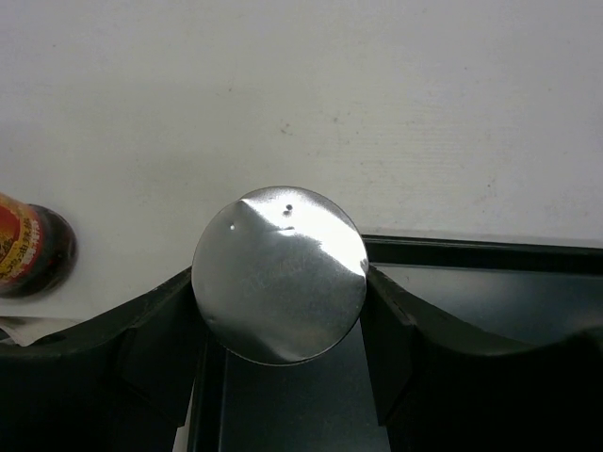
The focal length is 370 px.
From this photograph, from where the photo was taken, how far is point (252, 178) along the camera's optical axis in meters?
0.29

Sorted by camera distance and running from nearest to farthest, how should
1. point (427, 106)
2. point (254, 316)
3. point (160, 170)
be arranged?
point (254, 316) < point (160, 170) < point (427, 106)

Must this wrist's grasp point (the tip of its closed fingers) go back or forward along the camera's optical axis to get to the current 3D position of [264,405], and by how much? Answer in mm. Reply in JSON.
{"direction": "forward", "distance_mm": 97}

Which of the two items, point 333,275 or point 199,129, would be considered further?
point 199,129

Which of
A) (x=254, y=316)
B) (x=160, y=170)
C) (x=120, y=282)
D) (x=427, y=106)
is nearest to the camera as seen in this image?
(x=254, y=316)

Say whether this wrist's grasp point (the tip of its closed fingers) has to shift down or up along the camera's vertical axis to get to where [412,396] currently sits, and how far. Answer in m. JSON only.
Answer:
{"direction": "down", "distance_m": 0.020}

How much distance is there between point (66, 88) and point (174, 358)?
0.29 meters

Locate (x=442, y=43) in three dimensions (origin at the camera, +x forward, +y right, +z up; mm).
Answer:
(326, 133, 168)

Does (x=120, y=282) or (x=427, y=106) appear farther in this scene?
(x=427, y=106)

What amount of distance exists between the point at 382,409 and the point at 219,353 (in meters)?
0.16

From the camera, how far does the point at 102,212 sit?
0.909 feet

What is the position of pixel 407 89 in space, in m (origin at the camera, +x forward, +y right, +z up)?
(0.313, 0.097, 0.121)

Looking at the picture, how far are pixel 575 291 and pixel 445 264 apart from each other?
0.10m

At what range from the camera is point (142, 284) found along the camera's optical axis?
10.40 inches

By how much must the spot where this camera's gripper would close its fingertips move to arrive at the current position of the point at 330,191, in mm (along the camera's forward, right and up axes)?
(137, 33, 47)

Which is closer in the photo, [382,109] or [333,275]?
[333,275]

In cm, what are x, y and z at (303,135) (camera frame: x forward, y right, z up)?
(29.8, 0.8, 7.8)

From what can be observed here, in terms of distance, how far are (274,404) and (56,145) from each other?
0.26m

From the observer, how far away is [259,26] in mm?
325

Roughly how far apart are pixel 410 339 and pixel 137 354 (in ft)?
0.20

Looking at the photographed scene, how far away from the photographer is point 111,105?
0.30 m

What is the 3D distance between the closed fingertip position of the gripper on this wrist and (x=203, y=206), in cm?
15.0

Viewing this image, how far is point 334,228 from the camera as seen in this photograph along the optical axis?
0.12 metres

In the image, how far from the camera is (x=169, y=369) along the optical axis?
10.2 cm

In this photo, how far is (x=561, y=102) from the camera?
31.5 cm

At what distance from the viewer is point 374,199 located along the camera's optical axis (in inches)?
11.27
